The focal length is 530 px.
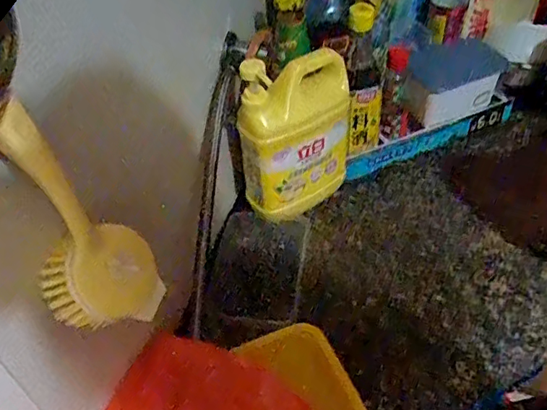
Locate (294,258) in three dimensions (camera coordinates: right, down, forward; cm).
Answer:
(2.8, 7.3, 71.3)

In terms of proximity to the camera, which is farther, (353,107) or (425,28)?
(425,28)

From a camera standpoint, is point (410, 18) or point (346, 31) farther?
point (410, 18)

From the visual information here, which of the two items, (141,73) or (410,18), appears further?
(410,18)

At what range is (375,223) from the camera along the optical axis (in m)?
0.794

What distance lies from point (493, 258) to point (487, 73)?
0.256 metres

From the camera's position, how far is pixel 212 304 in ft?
2.077

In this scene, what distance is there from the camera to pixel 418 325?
0.636 m

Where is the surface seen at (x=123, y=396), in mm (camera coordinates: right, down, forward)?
(-139, 178, 493)

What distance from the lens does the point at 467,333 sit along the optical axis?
2.014 ft

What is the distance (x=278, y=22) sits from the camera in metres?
0.671

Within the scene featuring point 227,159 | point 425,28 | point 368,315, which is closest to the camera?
point 368,315

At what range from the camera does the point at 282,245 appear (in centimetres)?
71.5

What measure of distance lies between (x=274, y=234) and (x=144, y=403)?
0.962 ft

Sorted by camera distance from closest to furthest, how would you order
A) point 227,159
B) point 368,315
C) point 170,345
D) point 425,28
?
point 170,345, point 368,315, point 227,159, point 425,28

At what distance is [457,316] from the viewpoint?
0.630 metres

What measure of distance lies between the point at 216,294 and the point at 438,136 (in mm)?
439

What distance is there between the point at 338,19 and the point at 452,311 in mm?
415

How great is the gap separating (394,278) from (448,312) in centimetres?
9.3

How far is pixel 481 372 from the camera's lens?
597mm

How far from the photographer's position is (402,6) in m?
0.855

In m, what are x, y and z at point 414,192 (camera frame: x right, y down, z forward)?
(0.211, -0.019, 0.792)

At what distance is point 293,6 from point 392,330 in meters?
0.417
